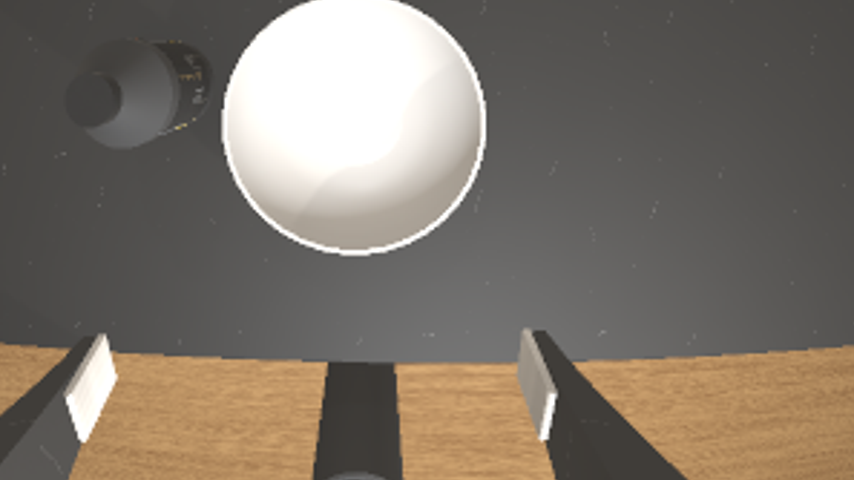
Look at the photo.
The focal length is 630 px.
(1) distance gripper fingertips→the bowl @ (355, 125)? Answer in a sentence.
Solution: The straight-line distance between the gripper tips and the bowl @ (355, 125) is 354 millimetres.
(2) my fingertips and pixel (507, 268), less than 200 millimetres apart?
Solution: no
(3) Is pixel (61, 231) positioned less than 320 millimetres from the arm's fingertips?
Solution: no
